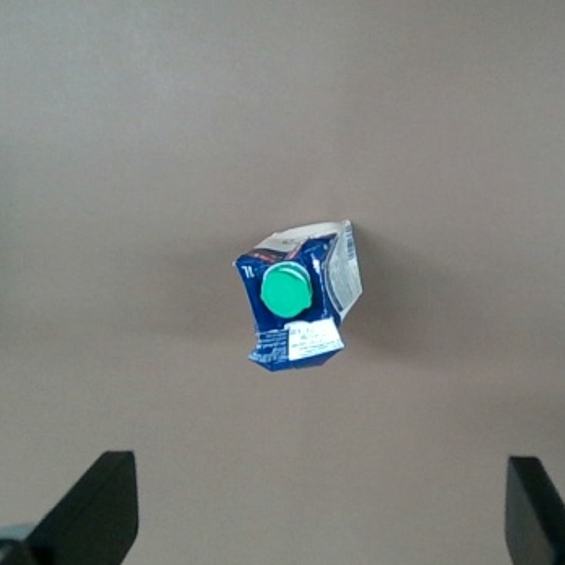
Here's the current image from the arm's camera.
Relative to where the hand is now, is the green cap left or right?
Left.
Looking at this photo, what's the depth of the green cap, in meters?
Approx. 0.409 metres.
In the gripper's own coordinates, how far up or down is the green cap from its approach axis, in meters?
Up by 0.006 metres.
